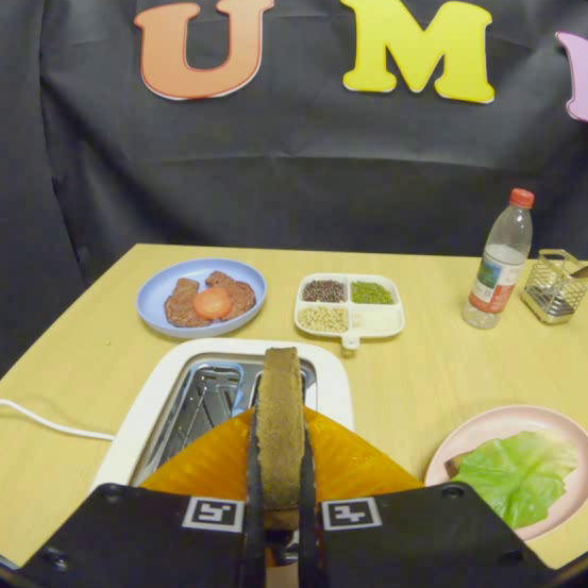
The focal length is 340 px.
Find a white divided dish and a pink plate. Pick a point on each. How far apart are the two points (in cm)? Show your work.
White divided dish: at (372, 322), depth ≈ 46.3 cm
Pink plate: at (505, 420), depth ≈ 27.2 cm
Difference across the image ≈ 15.1 cm
Depth difference = 46.3 − 27.2 = 19.1 cm
Straight-line distance = √(difference across the image² + depth difference²) = √(15.1² + 19.1²) = 24.3 cm
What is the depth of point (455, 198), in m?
0.728
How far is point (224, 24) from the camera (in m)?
0.566
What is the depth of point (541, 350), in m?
0.394
